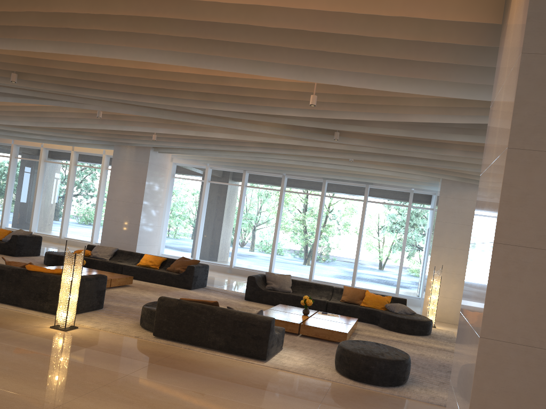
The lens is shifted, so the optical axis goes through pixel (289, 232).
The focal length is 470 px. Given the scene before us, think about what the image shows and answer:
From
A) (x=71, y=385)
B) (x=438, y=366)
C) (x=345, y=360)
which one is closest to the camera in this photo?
(x=71, y=385)

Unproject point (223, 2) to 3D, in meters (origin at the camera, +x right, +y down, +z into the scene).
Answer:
(-0.67, -2.32, 4.79)

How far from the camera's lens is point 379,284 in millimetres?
14916

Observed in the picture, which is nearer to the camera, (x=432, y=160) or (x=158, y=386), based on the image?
(x=158, y=386)

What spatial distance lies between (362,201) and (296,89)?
28.5ft

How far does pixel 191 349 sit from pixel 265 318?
1.08 metres

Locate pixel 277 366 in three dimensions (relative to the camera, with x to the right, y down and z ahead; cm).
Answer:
(-15, 172, 604)

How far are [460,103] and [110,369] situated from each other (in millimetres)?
5328

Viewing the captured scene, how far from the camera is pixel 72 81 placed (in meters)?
7.73

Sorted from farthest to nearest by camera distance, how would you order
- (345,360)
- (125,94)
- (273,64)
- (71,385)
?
(125,94)
(345,360)
(273,64)
(71,385)

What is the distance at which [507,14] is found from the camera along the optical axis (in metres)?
4.02

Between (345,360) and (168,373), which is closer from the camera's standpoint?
(168,373)

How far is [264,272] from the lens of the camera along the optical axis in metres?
15.8

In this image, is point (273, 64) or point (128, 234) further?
point (128, 234)

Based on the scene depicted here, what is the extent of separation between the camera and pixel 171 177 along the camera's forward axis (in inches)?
657

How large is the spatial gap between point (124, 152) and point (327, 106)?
922cm

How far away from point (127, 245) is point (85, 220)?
14.9 ft

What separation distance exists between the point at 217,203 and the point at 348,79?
11382 mm

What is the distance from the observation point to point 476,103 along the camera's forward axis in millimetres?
6079

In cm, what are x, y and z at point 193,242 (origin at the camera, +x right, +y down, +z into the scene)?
(-336, 36, 1655)

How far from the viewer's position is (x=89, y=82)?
7.71m

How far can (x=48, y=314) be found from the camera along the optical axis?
6.98 metres

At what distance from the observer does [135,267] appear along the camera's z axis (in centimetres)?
1146
